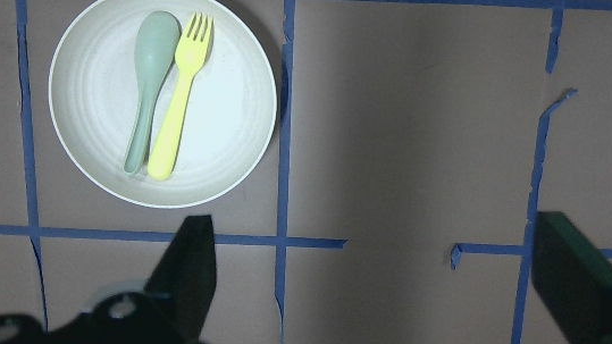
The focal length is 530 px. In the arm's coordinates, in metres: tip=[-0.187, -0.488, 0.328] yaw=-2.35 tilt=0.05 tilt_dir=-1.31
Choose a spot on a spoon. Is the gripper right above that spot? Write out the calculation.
Spoon: at (159, 32)
Going straight down, the gripper lands at: (346, 80)
Offset right in the picture: about -0.162 m
Offset up in the picture: about 0.048 m
Picture right, in the arm's axes = (cos(yaw), sin(yaw)) = (cos(-2.35), sin(-2.35)) = (-0.703, -0.711)
Picture up, in the arm's axes = (-sin(yaw), cos(yaw)) = (0.711, -0.703)
Move = offset right * picture right + offset up * picture up = -0.162 * (-0.703, -0.711) + 0.048 * (0.711, -0.703) = (0.148, 0.081) m
Target = tip + move = (-0.187, -0.488) + (0.148, 0.081) = (-0.039, -0.407) m
Distance to move = sqrt(0.148^2 + 0.081^2) = 0.169 m
Lined up (within 0.02 m)? 0.169 >= 0.02, so no
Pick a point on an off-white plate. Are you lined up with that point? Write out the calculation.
Off-white plate: at (93, 89)
Going straight down, the gripper lands at: (346, 80)
Offset right in the picture: about -0.228 m
Offset up in the picture: about -0.002 m
Picture right, in the arm's axes = (cos(yaw), sin(yaw)) = (cos(-2.35), sin(-2.35)) = (-0.703, -0.711)
Picture up, in the arm's axes = (-sin(yaw), cos(yaw)) = (0.711, -0.703)
Move = offset right * picture right + offset up * picture up = -0.228 * (-0.703, -0.711) + (-0.002) * (0.711, -0.703) = (0.159, 0.164) m
Target = tip + move = (-0.187, -0.488) + (0.159, 0.164) = (-0.028, -0.324) m
Distance to move = sqrt(0.159^2 + 0.164^2) = 0.228 m
Lined up (within 0.02 m)? 0.228 >= 0.02, so no
